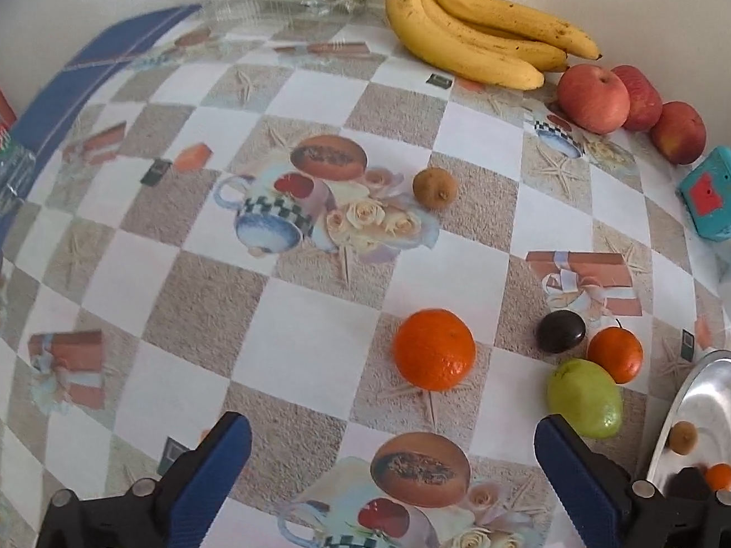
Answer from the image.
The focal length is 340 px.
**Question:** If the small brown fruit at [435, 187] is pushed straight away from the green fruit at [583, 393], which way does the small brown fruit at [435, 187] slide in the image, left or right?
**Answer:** Left.

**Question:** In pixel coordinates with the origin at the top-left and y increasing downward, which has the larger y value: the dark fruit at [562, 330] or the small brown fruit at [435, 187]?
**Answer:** The dark fruit.

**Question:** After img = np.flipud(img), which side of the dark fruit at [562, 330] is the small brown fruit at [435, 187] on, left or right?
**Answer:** Left.

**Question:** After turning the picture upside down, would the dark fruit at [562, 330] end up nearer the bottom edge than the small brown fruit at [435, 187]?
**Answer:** No.

